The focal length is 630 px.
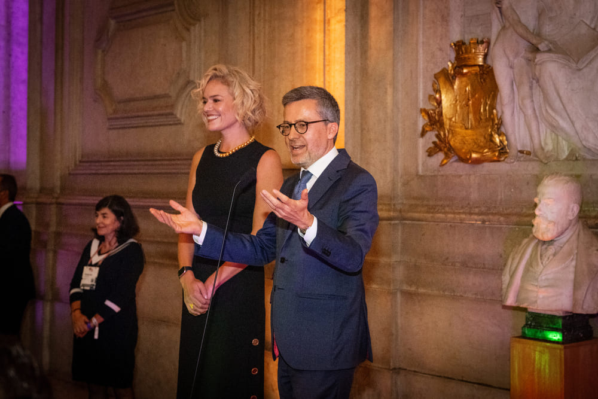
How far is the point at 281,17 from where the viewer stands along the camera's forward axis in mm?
4688

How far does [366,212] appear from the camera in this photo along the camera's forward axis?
7.72 feet

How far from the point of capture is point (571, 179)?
9.89 ft

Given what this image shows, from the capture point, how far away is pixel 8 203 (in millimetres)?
5270

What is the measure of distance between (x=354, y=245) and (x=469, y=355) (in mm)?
1987

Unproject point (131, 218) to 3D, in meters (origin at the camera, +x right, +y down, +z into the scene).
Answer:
(-1.13, 0.12, 4.25)

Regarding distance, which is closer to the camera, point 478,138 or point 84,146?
point 478,138

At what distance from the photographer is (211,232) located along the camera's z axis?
254cm

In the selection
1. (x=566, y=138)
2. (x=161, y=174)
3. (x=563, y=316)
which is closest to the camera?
(x=563, y=316)

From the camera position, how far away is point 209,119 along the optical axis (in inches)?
128

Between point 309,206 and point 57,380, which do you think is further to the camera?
point 57,380

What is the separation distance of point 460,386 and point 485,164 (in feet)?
4.46

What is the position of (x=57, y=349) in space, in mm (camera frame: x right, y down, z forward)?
(-2398, 1492, 6273)

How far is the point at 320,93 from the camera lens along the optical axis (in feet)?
8.37

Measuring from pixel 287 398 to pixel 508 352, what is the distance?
1752 mm

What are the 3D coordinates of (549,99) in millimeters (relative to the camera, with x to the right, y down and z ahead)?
(1409, -564, 3547)

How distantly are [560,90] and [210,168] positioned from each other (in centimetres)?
197

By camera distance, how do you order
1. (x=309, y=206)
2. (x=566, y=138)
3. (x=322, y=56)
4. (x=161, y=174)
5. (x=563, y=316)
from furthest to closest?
(x=161, y=174), (x=322, y=56), (x=566, y=138), (x=563, y=316), (x=309, y=206)

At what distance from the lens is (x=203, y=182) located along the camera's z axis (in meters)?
3.29

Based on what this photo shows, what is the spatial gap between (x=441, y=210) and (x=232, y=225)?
1453 mm

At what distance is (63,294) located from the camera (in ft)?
20.3

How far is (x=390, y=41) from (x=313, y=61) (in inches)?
24.5
